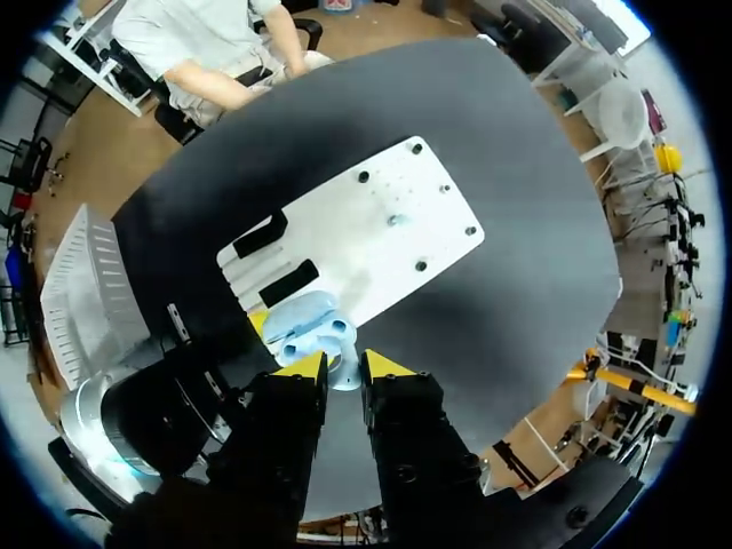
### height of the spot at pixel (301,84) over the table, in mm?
0 millimetres

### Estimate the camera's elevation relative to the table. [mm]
273 millimetres

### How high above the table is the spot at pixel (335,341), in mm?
140 millimetres

